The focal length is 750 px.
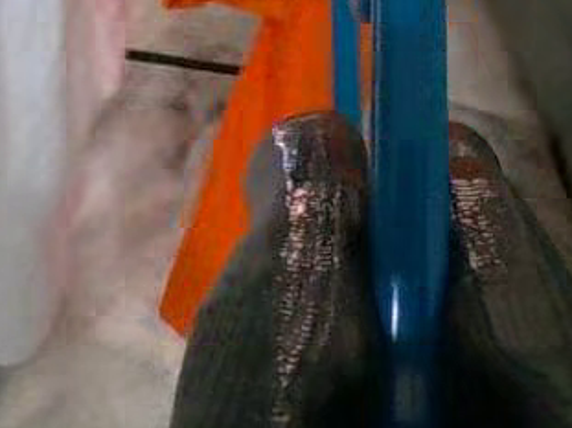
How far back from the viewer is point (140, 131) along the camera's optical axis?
3.354ft

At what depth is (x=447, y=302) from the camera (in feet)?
0.208

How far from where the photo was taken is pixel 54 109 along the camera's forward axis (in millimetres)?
575

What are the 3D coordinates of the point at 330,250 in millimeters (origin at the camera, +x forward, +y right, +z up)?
(65, 4, -3)

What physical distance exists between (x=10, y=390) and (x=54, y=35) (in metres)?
0.414

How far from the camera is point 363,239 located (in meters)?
0.067

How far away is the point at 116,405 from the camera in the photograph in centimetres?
80.0

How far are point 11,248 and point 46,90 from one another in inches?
7.18

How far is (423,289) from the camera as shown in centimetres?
6.4

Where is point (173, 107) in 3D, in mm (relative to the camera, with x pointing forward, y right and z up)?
(1065, -159, 153)

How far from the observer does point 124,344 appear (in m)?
0.842

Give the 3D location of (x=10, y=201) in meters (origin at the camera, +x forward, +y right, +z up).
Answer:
(0.633, -0.231, 0.011)

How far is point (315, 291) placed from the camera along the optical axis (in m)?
0.061

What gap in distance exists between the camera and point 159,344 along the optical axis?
0.851 metres

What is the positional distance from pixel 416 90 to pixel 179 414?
3.5 cm
